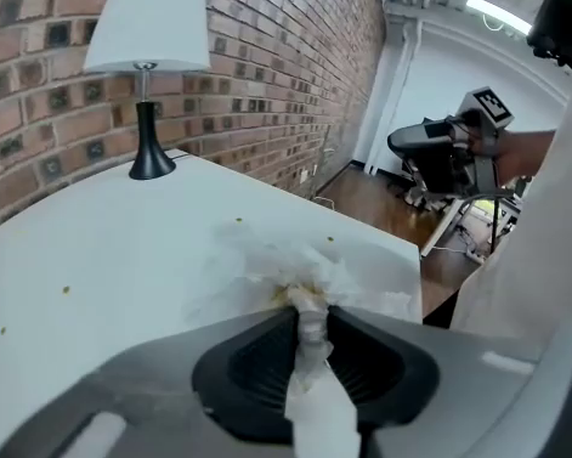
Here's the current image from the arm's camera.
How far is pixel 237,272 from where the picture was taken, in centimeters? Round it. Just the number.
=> 18
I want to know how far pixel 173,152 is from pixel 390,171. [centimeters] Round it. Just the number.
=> 310
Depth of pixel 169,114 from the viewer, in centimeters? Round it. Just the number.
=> 39
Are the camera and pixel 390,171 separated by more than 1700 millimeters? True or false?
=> True.
